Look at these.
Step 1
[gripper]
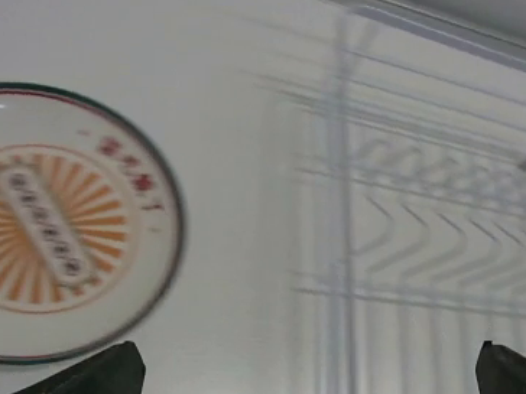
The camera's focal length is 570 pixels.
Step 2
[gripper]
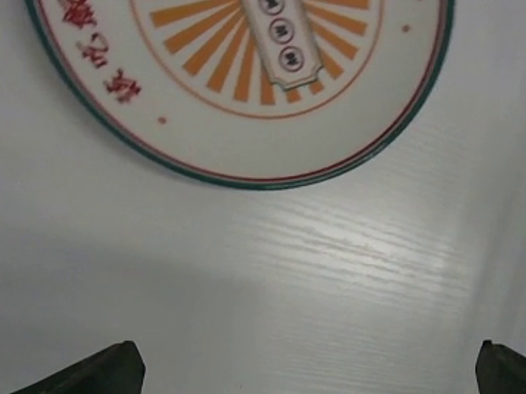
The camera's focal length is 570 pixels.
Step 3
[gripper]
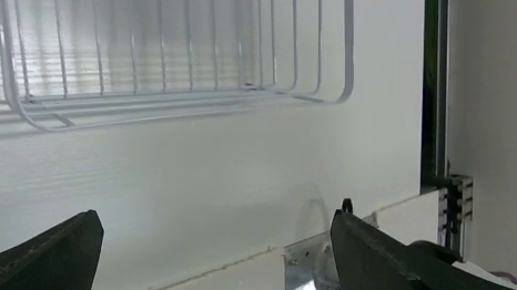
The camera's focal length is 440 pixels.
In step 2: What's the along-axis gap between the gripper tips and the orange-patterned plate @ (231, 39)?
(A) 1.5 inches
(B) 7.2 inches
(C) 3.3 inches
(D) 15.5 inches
B
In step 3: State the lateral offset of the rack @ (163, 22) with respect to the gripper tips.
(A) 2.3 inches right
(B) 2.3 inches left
B
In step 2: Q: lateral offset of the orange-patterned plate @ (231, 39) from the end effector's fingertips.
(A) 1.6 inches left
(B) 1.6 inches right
A
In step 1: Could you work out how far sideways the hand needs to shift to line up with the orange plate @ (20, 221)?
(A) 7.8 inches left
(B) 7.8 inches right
A
